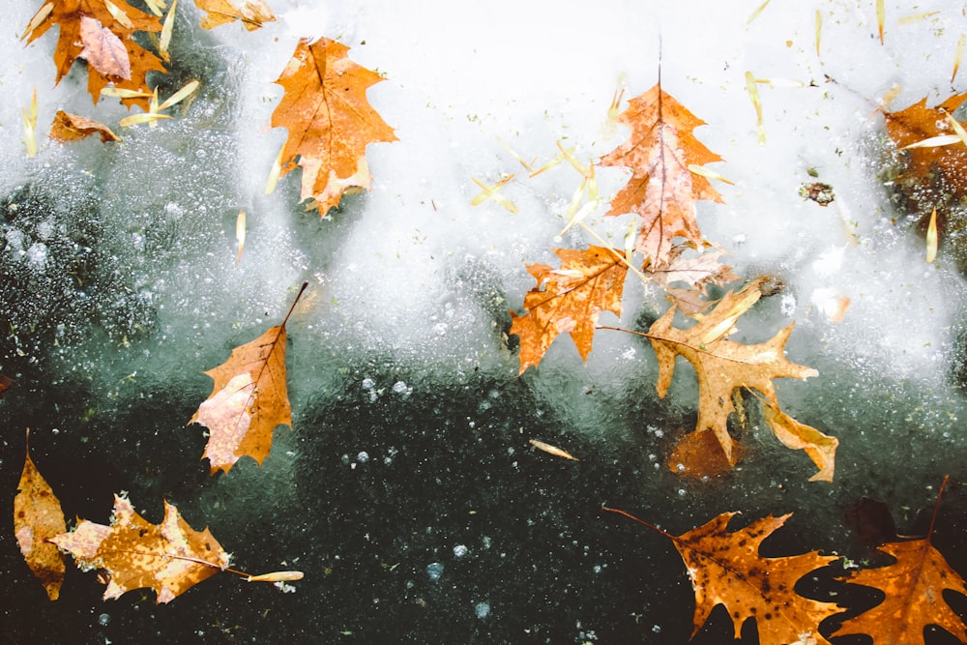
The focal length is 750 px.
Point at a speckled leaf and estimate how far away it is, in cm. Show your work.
Location: (146, 551)
Endpoints: (53, 540), (227, 563)
Size in pixels = √((227 - 53)² + (563 - 540)²) = 176 px
Physical size ≈ 12.1 cm
Distance from the camera = focal length × physical size / size in pixels = 750 × 12.1 / 176 = 51.6 cm
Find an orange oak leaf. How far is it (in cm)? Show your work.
Location: (732, 370)
Endpoints: (668, 310), (831, 459)
Size in pixels = √((831 - 668)² + (459 - 310)²) = 221 px
Physical size ≈ 14.5 cm
Distance from the camera = focal length × physical size / size in pixels = 750 × 14.5 / 221 = 49.2 cm
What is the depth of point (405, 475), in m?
0.520
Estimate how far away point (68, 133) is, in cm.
52.1
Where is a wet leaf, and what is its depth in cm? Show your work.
Location: (328, 121)
Endpoints: (322, 40), (334, 206)
Size in pixels = √((334 - 322)² + (206 - 40)²) = 166 px
Physical size ≈ 10.9 cm
Distance from the camera = focal length × physical size / size in pixels = 750 × 10.9 / 166 = 49.2 cm
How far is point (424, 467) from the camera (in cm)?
52.0
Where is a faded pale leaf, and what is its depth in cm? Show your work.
Location: (660, 172)
Endpoints: (657, 85), (664, 263)
Size in pixels = √((664 - 657)² + (263 - 85)²) = 178 px
Physical size ≈ 11.7 cm
Distance from the camera = focal length × physical size / size in pixels = 750 × 11.7 / 178 = 49.3 cm
